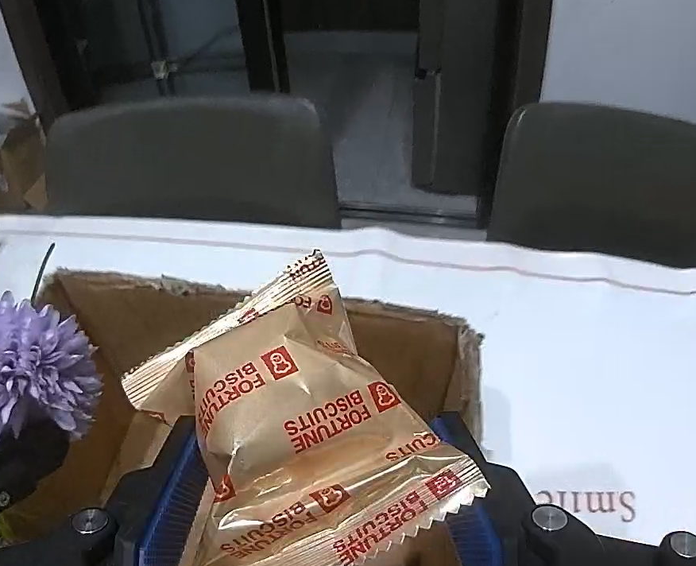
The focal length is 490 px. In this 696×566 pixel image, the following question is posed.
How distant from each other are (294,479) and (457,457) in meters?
0.03

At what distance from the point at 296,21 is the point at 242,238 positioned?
2.88 meters

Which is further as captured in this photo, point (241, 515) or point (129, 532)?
point (241, 515)

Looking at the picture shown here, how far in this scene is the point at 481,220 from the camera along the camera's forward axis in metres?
1.56

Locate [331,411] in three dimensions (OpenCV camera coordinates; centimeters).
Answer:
(-0.3, 2.8, 10.4)

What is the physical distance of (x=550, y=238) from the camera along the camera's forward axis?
0.49m

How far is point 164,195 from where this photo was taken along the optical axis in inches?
20.43

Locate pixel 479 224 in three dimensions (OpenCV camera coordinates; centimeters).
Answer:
(43.8, -19.4, 158.4)

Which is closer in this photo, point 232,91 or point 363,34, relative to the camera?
point 232,91

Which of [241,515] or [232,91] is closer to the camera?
[241,515]

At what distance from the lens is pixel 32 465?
0.388 ft

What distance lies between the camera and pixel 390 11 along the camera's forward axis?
270.5cm

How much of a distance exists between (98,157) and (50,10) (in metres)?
1.19

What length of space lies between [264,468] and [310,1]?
10.496 feet

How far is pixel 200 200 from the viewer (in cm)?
51.4

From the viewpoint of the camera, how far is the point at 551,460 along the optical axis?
311 mm

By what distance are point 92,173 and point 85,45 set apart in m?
1.14

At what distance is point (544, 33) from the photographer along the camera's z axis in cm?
99.9

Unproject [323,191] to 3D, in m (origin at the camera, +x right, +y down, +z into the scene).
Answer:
(-0.024, -0.092, 0.483)

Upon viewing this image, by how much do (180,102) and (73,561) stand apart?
50.8 cm

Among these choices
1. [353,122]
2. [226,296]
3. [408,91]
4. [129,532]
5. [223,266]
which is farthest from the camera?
[408,91]

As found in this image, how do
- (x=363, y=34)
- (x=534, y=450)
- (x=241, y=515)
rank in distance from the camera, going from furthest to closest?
(x=363, y=34) → (x=534, y=450) → (x=241, y=515)

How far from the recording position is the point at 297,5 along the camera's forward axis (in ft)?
9.06
